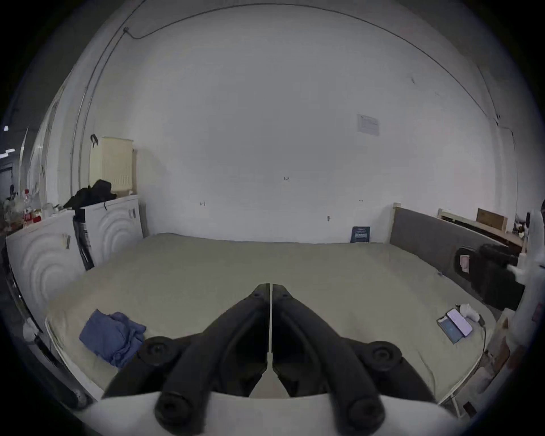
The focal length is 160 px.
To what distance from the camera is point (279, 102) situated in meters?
0.995

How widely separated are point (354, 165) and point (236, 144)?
0.901 m

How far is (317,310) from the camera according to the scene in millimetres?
494

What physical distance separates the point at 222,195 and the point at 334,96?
46.56 inches

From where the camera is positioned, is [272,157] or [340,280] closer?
[340,280]

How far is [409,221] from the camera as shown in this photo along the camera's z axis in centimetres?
89.6

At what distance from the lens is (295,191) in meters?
1.146

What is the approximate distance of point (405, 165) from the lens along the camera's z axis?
1.079m

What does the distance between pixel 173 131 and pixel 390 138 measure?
182.6cm

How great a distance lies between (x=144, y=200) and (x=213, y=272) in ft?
3.530

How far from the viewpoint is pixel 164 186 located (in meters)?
1.137

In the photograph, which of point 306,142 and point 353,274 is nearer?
point 353,274

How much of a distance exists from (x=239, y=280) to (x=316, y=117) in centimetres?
117.9

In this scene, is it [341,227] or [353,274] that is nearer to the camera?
[353,274]

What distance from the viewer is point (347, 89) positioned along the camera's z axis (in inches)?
37.43

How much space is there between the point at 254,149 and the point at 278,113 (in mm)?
330

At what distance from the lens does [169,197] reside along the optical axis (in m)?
1.156

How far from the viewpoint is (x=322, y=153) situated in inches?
42.77

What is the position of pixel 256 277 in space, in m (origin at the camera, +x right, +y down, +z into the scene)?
(-0.073, 0.268, 0.700)

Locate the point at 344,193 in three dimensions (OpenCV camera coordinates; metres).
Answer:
(0.548, -0.194, 1.148)

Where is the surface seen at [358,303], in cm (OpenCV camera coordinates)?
(32.9, 32.7, 50.6)
